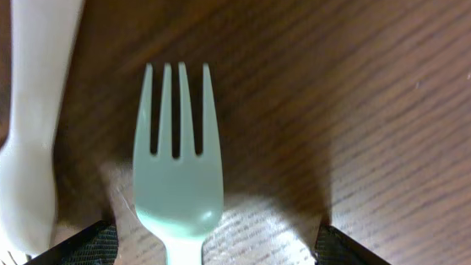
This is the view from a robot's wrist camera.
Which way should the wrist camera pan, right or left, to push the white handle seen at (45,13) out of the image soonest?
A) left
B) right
B
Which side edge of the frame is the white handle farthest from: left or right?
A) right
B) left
A
